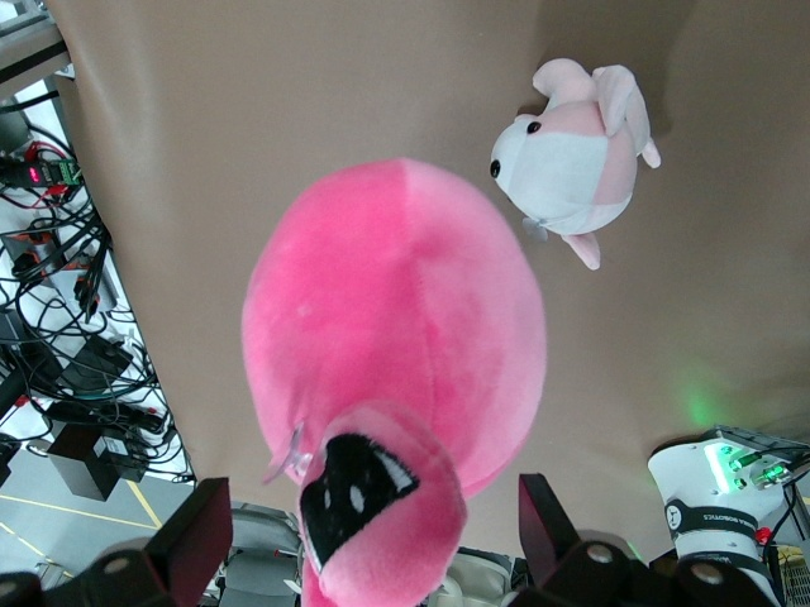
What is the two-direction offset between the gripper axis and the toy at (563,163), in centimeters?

Right: 12.9 cm; up: 14.1 cm.

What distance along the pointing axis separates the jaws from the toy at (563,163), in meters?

0.217 m.

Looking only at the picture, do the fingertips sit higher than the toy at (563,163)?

No.

